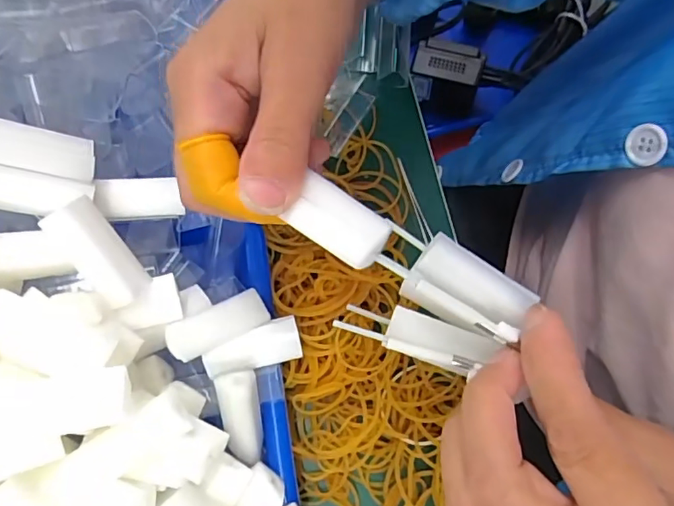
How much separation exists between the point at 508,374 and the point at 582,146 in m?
0.187

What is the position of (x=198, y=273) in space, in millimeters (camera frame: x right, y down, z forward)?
(-73, 11, 269)

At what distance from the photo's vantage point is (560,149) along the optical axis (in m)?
0.322

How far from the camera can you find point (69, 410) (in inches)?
7.05

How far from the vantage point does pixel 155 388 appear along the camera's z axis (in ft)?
0.754

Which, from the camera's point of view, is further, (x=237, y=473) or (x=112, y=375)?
(x=237, y=473)

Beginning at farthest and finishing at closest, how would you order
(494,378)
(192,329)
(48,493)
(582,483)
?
(192,329), (48,493), (494,378), (582,483)

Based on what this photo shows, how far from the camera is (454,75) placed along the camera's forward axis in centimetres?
56.8

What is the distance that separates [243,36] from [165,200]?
0.094 m

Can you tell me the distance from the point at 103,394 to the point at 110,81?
163mm

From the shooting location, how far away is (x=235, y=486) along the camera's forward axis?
0.222 m

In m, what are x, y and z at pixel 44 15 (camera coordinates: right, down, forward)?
(-0.132, -0.107, 0.231)

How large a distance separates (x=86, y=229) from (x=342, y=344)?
130 millimetres

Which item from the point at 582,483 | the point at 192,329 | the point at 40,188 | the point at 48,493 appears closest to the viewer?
the point at 582,483

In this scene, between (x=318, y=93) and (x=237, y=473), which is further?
(x=237, y=473)

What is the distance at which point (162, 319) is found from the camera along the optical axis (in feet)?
0.735

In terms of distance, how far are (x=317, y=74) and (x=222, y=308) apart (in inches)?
4.60

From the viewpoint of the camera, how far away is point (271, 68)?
0.573 ft

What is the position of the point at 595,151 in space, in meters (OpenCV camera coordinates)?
(0.144, -0.056, 0.284)

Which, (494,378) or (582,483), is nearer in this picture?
(582,483)

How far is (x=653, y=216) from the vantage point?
0.255 metres

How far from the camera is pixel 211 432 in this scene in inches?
7.93

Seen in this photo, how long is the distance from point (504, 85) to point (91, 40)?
46.9cm
